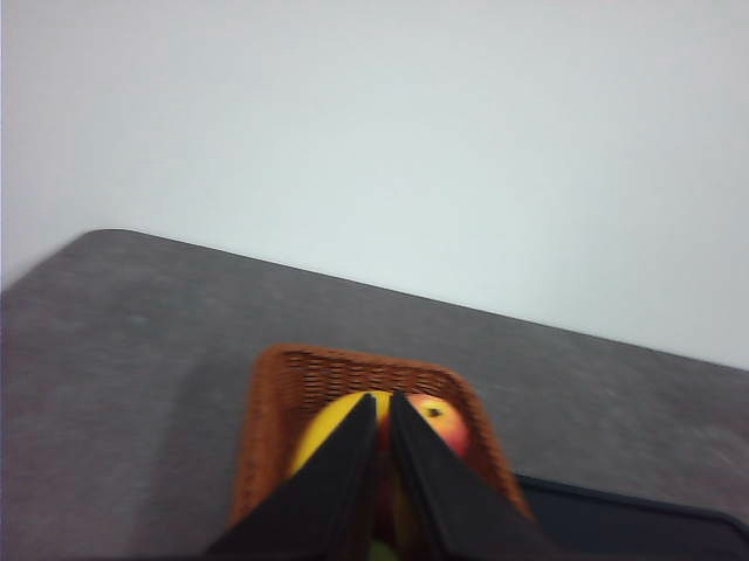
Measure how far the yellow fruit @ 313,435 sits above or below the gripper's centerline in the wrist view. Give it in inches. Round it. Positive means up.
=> -7
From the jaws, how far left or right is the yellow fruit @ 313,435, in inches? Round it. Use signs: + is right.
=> -2
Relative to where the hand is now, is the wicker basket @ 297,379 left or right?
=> left
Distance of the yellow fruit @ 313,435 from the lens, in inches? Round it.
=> 15
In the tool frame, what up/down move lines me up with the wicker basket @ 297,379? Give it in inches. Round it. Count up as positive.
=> -7
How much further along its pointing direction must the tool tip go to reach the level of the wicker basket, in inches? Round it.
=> 12
